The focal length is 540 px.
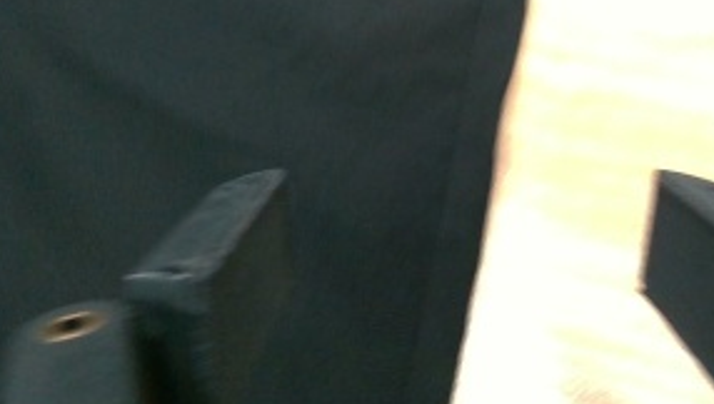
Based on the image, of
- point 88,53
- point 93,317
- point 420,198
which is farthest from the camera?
point 88,53

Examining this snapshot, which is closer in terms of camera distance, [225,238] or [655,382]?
[225,238]

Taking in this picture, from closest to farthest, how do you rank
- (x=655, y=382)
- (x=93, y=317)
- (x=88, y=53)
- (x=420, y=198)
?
(x=93, y=317) < (x=655, y=382) < (x=420, y=198) < (x=88, y=53)

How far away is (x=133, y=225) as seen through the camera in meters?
0.179

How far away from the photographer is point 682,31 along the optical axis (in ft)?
0.584

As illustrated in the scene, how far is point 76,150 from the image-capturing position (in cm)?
19.7

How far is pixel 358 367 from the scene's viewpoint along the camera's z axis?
0.145 metres

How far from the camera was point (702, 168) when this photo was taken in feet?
0.500

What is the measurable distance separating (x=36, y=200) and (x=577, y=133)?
0.177m

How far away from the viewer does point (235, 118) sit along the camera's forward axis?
0.636 ft

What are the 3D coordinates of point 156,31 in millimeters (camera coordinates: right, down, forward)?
(-79, -68, 221)

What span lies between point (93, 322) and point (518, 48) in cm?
16.4

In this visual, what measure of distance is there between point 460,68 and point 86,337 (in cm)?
15.2

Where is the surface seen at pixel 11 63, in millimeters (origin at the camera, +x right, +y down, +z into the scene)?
(-132, -54, 222)

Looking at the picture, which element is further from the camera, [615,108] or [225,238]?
[615,108]

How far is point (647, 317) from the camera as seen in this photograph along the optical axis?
0.444 feet

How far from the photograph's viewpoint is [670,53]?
0.175m

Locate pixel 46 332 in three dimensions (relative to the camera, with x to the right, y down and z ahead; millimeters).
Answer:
(-35, 15, 67)

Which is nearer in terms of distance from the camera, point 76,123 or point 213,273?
point 213,273

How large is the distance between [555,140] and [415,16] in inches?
3.00

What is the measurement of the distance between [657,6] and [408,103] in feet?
0.334

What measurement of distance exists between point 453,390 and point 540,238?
4.9cm

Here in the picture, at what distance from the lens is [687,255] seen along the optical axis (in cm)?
7.9
